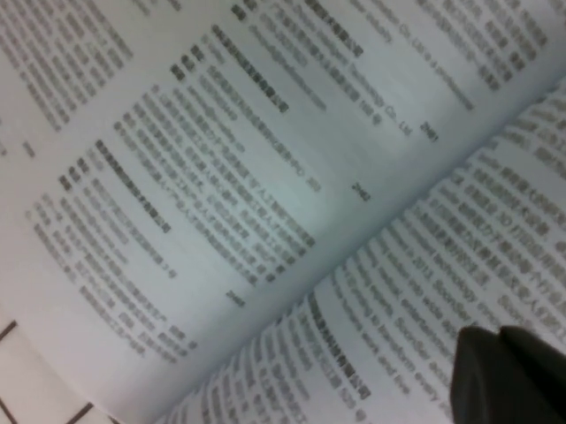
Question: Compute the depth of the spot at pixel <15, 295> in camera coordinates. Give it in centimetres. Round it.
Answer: 24

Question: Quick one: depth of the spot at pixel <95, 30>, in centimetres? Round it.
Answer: 24

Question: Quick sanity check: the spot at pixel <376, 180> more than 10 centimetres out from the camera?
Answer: yes

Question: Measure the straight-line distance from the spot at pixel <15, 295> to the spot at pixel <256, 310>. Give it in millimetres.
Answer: 112

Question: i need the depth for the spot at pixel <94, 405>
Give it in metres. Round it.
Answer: 0.23

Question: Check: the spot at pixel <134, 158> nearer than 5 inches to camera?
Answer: no

